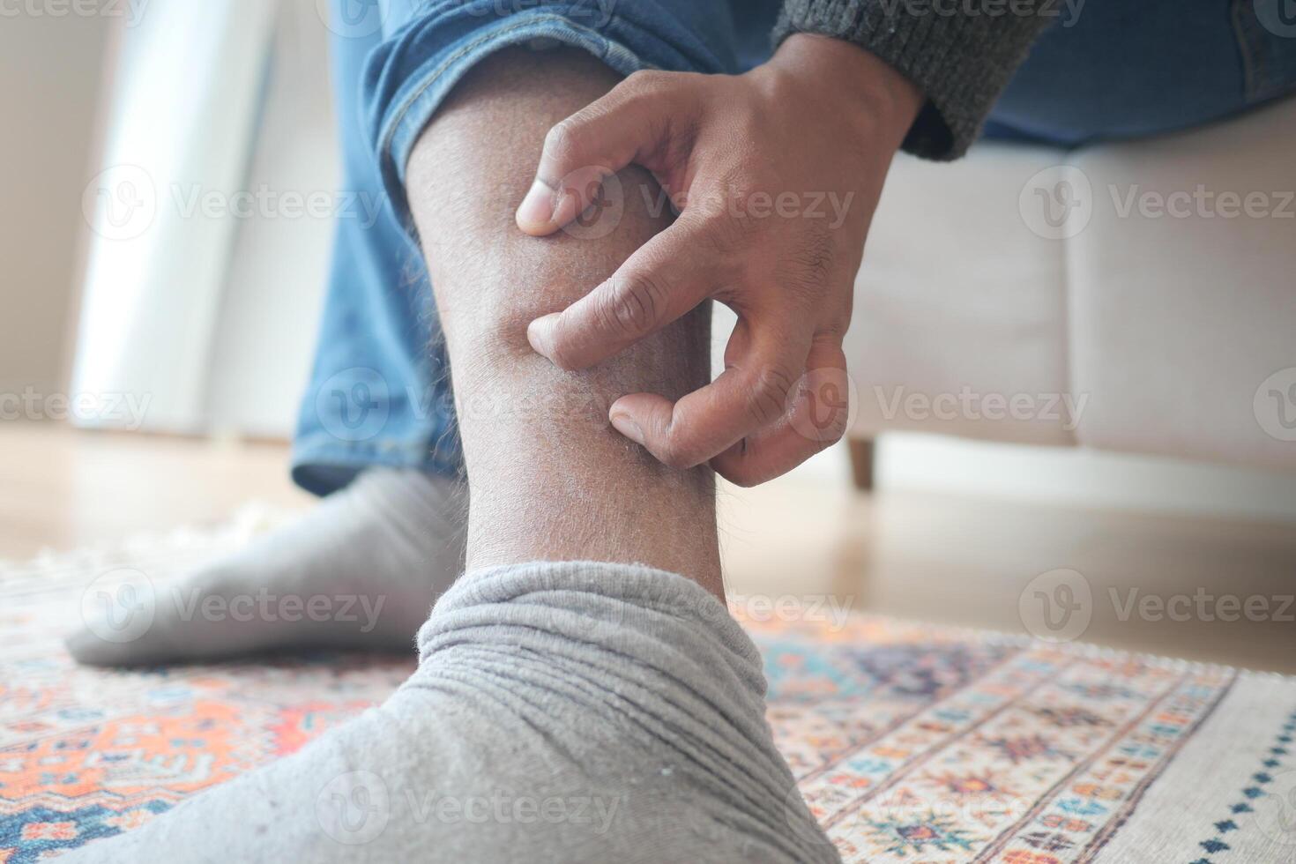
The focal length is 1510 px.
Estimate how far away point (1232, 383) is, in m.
0.782
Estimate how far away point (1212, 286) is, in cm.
78.1
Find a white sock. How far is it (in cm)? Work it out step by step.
Pixel: (305, 579)
Edges: (75, 657), (460, 525)
Size in the image = √((460 - 75)² + (657 - 525)²) = 407 px
True size ≈ 20.0 cm
Depth = focal length × true size / size in the image = 1510 × 20.0 / 407 = 74.2 cm
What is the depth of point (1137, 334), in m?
0.815
